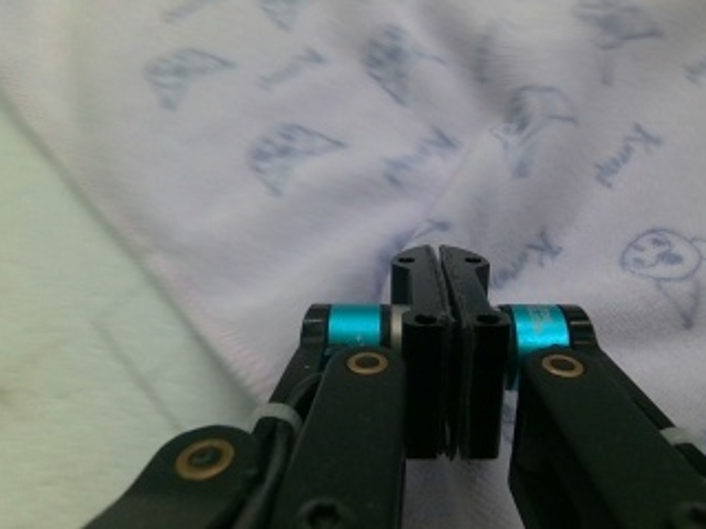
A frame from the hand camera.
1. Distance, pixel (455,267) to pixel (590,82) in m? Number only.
0.101
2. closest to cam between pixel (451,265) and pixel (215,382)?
pixel (451,265)
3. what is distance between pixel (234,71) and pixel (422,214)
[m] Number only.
0.092
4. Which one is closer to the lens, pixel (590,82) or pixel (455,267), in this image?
pixel (455,267)
